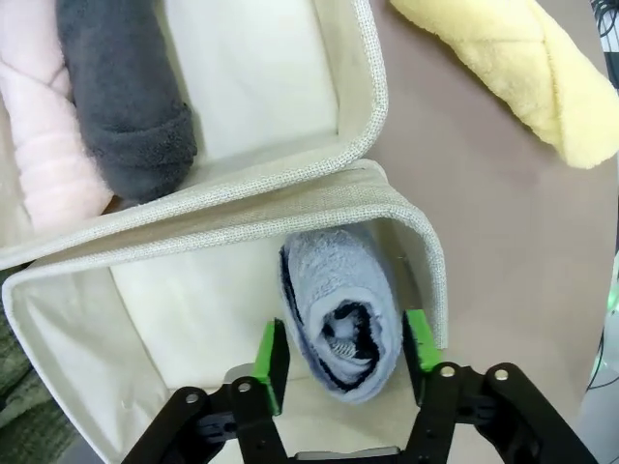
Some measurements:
Operator: Report the depth value at point (132, 40).
Robot: Somewhere near 182 millimeters.
Operator: Check the photo: how much farther is point (187, 328) than point (470, 108)?
Robot: About 61 millimeters further away.
Operator: How far away does point (308, 246) sit from the point where this was shot?
Robot: It's about 157 millimeters away.
Operator: For this image, determine the depth of point (409, 229).
Robot: That's 163 millimeters.
